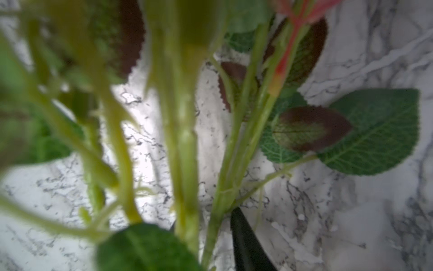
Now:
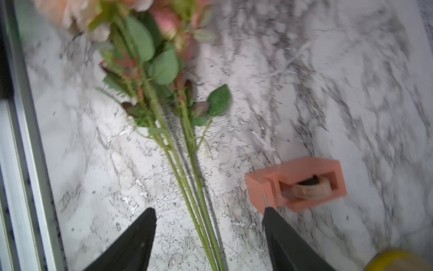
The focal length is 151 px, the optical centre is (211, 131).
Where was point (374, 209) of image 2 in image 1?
out of view
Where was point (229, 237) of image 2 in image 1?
out of view
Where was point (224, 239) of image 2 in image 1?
out of view
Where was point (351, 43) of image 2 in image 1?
out of view
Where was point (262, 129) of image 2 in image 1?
[303, 220]
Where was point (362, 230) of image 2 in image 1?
out of view
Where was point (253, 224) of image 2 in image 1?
out of view
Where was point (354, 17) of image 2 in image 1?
out of view
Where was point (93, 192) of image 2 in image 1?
out of view
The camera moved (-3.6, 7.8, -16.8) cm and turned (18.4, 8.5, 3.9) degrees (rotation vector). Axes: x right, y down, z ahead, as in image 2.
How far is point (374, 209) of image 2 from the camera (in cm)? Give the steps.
Same point in image 1: out of view, so can't triangulate
Estimated depth: about 26.9 cm
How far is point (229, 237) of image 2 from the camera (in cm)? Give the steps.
Same point in image 1: out of view, so can't triangulate
Estimated depth: about 23.1 cm
